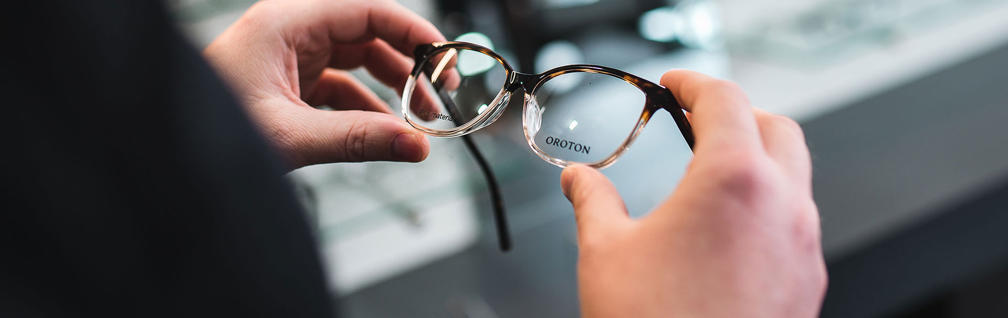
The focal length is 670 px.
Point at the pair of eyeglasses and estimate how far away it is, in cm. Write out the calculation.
Location: (545, 112)
Edge pixels: (404, 92), (691, 128)
Apparent size = sqrt((691 - 404)^2 + (128 - 92)^2) = 289 px
Real size ≈ 12.0 cm
Distance = focal length * real size / apparent size = 670 * 12.0 / 289 = 27.8 cm
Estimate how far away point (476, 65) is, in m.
0.301
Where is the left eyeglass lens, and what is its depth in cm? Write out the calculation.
Location: (454, 89)
Edge pixels: (406, 115), (500, 63)
Apparent size = sqrt((500 - 406)^2 + (115 - 63)^2) = 107 px
Real size ≈ 4.8 cm
Distance = focal length * real size / apparent size = 670 * 4.8 / 107 = 30.1 cm
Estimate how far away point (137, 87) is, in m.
0.140
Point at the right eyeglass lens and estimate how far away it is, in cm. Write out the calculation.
Location: (585, 116)
Edge pixels: (527, 128), (645, 101)
Apparent size = sqrt((645 - 527)^2 + (128 - 101)^2) = 121 px
Real size ≈ 4.8 cm
Distance = focal length * real size / apparent size = 670 * 4.8 / 121 = 26.6 cm
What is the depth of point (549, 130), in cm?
27.3
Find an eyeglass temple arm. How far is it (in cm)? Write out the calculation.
Location: (484, 168)
Edge pixels: (426, 68), (510, 247)
Apparent size = sqrt((510 - 426)^2 + (247 - 68)^2) = 198 px
Real size ≈ 10.8 cm
Distance = focal length * real size / apparent size = 670 * 10.8 / 198 = 36.5 cm
